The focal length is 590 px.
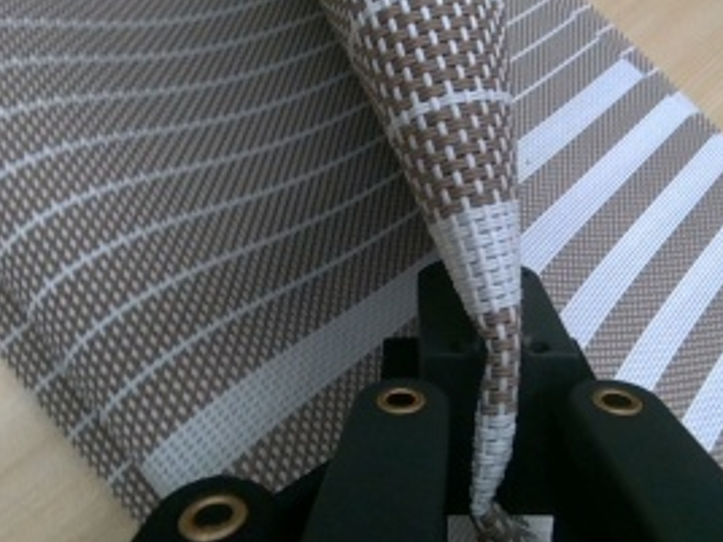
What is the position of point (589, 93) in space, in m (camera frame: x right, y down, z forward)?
(0.082, -0.064, 0.203)

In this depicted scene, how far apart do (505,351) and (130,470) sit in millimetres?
87

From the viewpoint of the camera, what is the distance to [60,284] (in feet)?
0.445

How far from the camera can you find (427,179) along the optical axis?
0.273 ft

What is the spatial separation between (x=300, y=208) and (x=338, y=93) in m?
0.045

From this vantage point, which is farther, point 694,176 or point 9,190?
point 694,176

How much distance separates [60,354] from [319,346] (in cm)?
5.7

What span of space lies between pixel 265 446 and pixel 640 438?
6.6 centimetres

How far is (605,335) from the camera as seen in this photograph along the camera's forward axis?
0.528ft

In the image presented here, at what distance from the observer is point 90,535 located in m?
0.130

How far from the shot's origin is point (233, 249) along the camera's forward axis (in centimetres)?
13.7

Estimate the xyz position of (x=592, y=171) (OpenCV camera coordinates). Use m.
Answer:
(0.077, -0.033, 0.188)

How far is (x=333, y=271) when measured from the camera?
0.143m

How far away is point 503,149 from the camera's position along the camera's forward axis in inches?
3.26

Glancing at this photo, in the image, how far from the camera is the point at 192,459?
0.102 metres

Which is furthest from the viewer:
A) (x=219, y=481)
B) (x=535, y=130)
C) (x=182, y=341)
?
(x=535, y=130)

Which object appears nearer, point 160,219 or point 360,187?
point 160,219

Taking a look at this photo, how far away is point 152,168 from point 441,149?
88mm

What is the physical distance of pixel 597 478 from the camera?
0.061m

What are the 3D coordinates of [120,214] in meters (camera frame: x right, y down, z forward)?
(-0.051, -0.012, 0.130)

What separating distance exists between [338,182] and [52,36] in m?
0.083

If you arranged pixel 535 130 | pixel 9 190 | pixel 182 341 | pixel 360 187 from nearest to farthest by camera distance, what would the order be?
pixel 182 341 → pixel 9 190 → pixel 360 187 → pixel 535 130

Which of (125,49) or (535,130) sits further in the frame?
(535,130)
